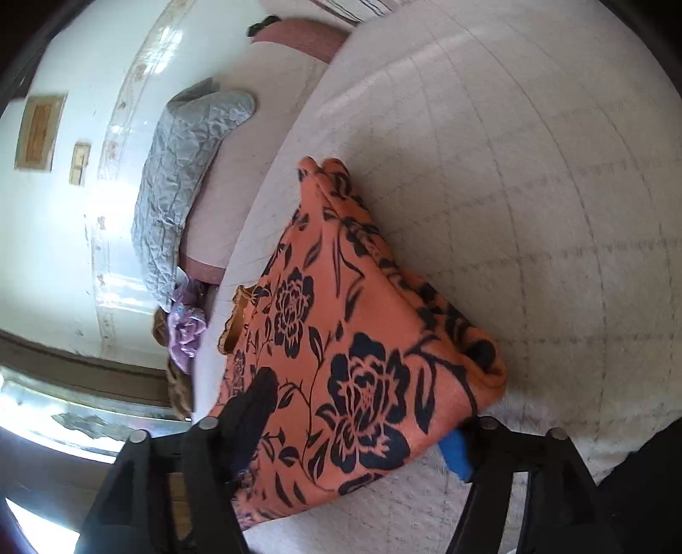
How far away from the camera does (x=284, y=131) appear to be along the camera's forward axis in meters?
0.477

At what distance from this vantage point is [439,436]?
0.241 feet

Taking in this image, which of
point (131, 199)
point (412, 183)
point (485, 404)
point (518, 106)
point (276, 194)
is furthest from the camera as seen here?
point (131, 199)

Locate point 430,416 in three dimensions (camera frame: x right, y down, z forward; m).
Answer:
(0.027, 0.037, 0.075)

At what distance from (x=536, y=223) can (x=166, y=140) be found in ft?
2.254

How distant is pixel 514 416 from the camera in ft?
0.283

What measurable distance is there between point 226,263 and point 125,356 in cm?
105.7

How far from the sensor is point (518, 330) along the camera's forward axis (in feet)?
0.307

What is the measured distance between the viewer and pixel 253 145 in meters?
0.483

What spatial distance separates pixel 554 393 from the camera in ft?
0.246

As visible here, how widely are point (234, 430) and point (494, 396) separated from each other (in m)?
0.082

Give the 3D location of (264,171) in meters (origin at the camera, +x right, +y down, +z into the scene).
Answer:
(-0.183, -0.291, 0.530)

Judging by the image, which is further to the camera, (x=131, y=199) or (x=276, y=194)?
(x=131, y=199)

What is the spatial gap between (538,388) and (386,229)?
0.437 feet

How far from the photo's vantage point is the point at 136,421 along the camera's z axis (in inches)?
36.42

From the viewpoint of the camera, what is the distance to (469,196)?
0.401 feet

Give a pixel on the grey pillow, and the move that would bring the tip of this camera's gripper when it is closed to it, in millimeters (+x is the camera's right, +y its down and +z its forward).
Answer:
[183,179], offset (-354, -299, 324)

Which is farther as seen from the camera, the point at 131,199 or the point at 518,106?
the point at 131,199
